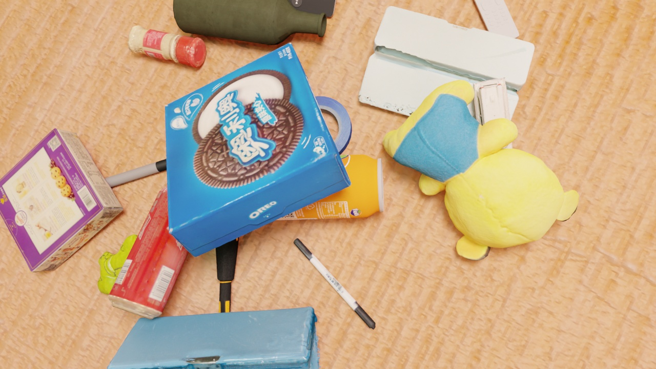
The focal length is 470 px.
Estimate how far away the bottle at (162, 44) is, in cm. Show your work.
Edge pixels: (128, 39), (206, 54)
Physical span parallel to the image plane ~ 11.5 cm
Span in the image = sqrt((206 - 128)**2 + (54 - 39)**2) = 79 px
Distance = focal length * physical span / span in the image = 470 * 11.5 / 79 = 68.4 cm
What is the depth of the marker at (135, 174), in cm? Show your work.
Edge pixels: (107, 183), (166, 164)
Physical span parallel to the image plane ~ 8.7 cm
Span in the image = sqrt((166 - 107)**2 + (183 - 164)**2) = 62 px
Distance = focal length * physical span / span in the image = 470 * 8.7 / 62 = 66.0 cm
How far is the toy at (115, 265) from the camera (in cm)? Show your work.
Edge pixels: (131, 234), (102, 293)
Physical span parallel to the image plane ~ 8.9 cm
Span in the image = sqrt((131 - 102)**2 + (293 - 234)**2) = 66 px
Distance = focal length * physical span / span in the image = 470 * 8.9 / 66 = 63.4 cm
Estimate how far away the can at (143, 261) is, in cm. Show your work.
Edge pixels: (167, 190), (112, 305)
Physical span parallel to the image plane ~ 16.3 cm
Span in the image = sqrt((167 - 112)**2 + (305 - 190)**2) = 127 px
Distance = focal length * physical span / span in the image = 470 * 16.3 / 127 = 60.3 cm
